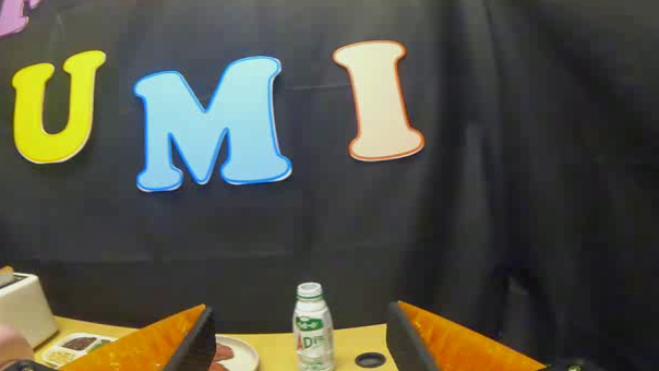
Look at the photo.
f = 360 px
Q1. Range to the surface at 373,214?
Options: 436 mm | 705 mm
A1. 705 mm

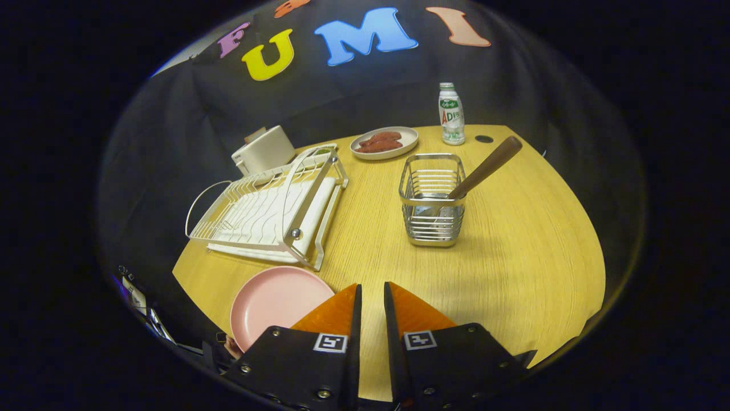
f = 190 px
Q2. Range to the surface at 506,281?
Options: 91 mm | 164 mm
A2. 164 mm

